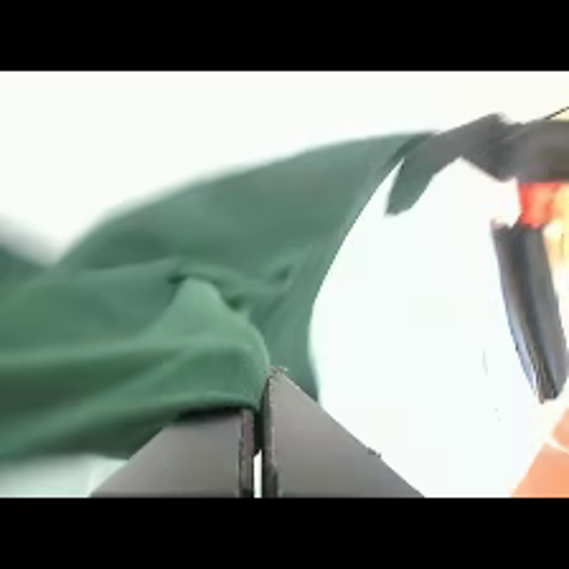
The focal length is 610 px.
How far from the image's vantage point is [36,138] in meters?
0.45
